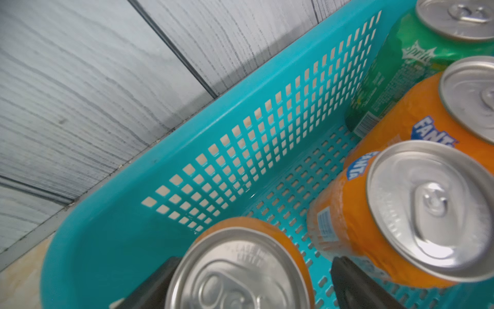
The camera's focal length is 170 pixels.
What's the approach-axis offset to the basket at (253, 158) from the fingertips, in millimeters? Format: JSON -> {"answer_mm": 79}
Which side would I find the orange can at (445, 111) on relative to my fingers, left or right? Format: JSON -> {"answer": "right"}
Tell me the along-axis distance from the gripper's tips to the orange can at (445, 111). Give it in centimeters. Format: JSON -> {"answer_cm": 2.9}
